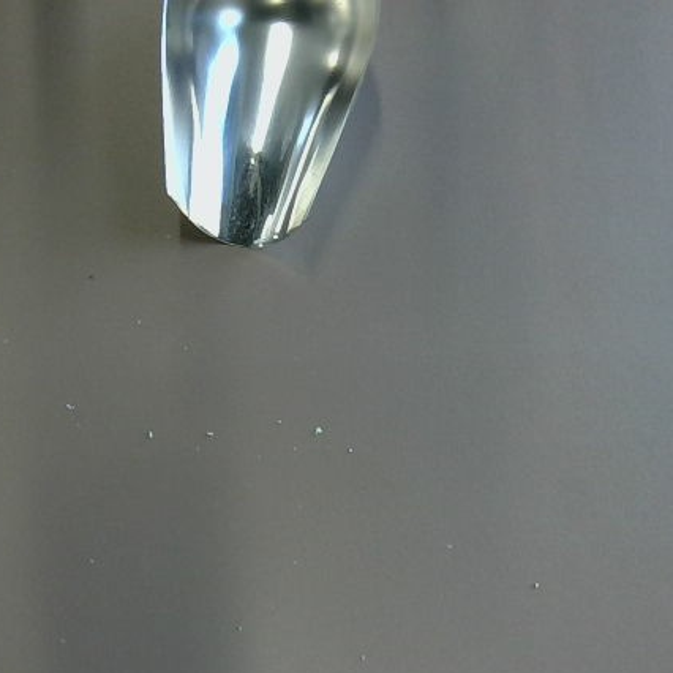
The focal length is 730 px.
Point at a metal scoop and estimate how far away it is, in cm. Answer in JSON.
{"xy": [261, 75], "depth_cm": 33.6}
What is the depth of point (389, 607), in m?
0.334
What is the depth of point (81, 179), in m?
0.363
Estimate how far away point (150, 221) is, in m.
0.359
